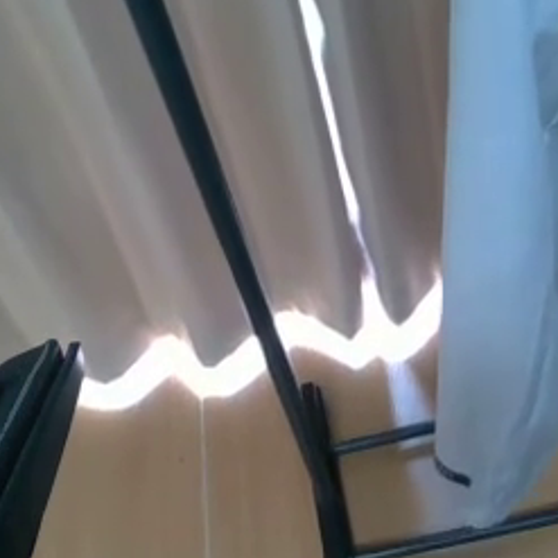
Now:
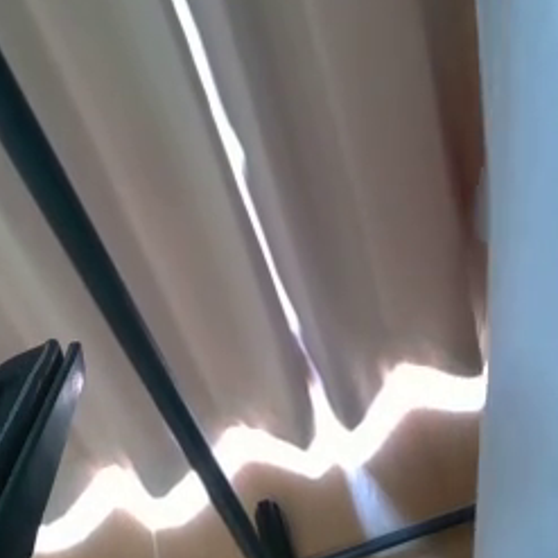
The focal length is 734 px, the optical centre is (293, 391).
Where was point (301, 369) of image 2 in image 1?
[357, 262]
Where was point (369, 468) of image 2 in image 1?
[411, 363]
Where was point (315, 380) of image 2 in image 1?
[368, 274]
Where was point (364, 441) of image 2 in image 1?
[409, 337]
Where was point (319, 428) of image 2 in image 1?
[367, 320]
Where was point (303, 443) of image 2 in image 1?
[350, 333]
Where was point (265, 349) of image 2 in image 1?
[324, 239]
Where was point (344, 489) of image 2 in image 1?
[383, 380]
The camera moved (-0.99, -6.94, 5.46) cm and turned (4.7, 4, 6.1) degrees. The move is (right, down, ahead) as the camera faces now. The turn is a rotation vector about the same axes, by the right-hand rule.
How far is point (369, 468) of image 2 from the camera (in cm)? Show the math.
Match in image 1: (411, 363)
Lens distortion: small
With the camera's turn undone = (411, 363) rotated by (-4.7, -4, -6.1) degrees = (359, 414)
Disparity in y = 414 - 468 = -54 px
Pixels from centre = 414 - 391 = 23 px
Depth = (focal length * move down - pixels from centre * move ahead) / disparity = (734 * (-6.94) - 23 * 5.46) / (-54) = (-5093.96 - 125.58) / (-54) = -5219.54 / (-54) = 96.7 cm
